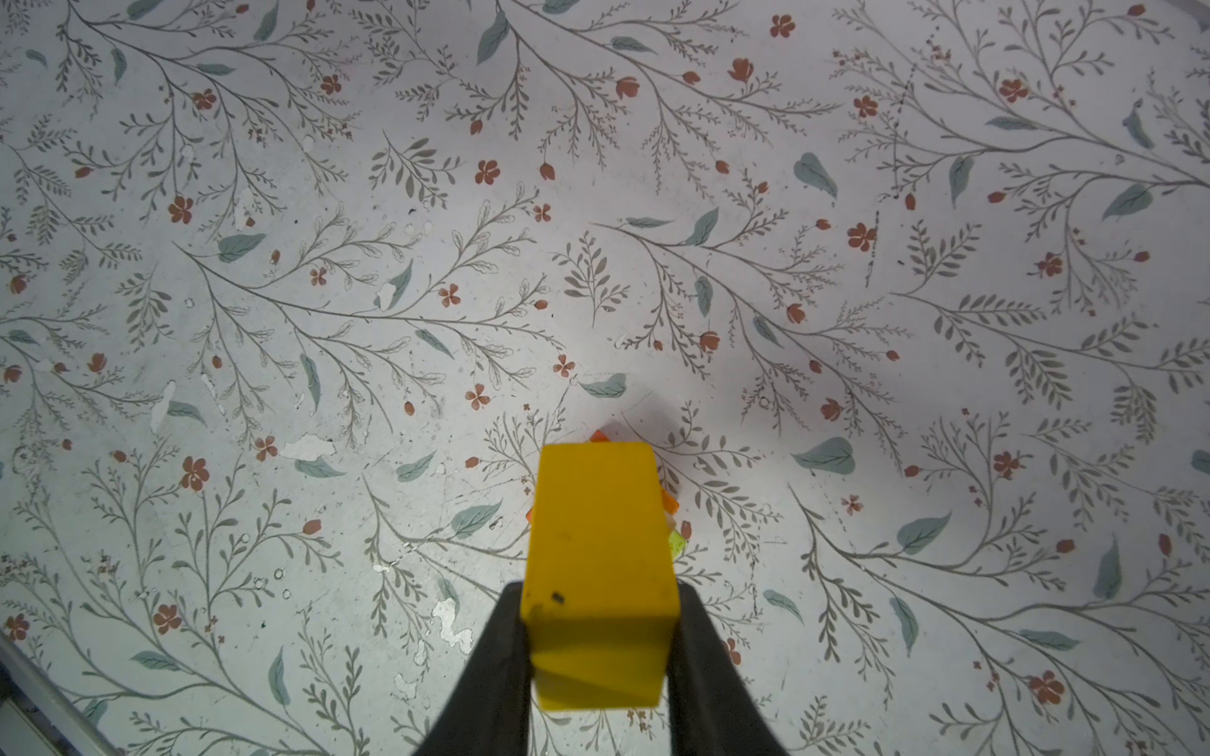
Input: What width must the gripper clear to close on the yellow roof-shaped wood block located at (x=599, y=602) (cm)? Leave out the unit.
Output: 2.8
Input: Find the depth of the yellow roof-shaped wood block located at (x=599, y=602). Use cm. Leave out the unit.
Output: 7.6
